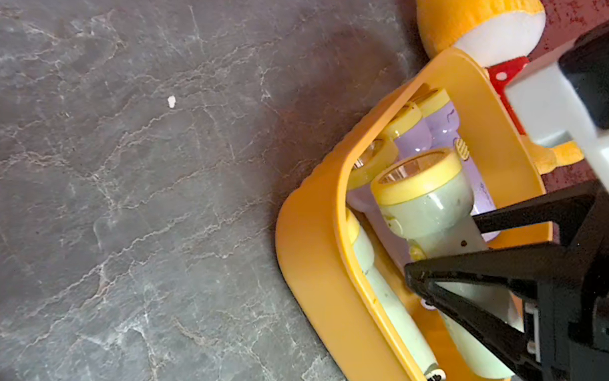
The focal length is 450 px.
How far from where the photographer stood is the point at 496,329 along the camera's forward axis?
0.254m

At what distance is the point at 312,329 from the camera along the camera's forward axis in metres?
0.294

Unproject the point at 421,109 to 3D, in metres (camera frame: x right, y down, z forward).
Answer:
(0.082, -0.057, 0.379)

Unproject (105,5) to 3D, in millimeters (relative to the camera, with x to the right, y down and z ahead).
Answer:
(-114, -100, 243)

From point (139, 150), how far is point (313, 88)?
165 millimetres

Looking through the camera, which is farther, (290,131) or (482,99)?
(482,99)

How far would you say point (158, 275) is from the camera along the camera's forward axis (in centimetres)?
22.4

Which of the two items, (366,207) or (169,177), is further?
(366,207)

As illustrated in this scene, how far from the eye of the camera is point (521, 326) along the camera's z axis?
0.267m

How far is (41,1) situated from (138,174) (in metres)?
0.100

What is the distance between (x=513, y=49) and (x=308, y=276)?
31.1cm

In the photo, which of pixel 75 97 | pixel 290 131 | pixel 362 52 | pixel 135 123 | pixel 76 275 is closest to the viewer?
pixel 76 275

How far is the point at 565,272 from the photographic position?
213 millimetres

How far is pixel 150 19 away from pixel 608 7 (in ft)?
1.721

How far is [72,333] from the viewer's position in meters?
0.184

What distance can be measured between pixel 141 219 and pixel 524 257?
0.178 meters

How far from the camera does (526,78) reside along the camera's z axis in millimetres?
205

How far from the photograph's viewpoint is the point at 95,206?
208 mm

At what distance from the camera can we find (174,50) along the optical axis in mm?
270

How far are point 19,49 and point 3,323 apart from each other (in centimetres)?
12.5

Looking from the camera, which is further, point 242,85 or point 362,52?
point 362,52

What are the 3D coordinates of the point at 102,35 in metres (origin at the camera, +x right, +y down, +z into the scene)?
(-0.113, -0.082, 0.236)

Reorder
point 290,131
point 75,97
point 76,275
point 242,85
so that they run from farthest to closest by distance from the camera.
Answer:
point 290,131
point 242,85
point 75,97
point 76,275
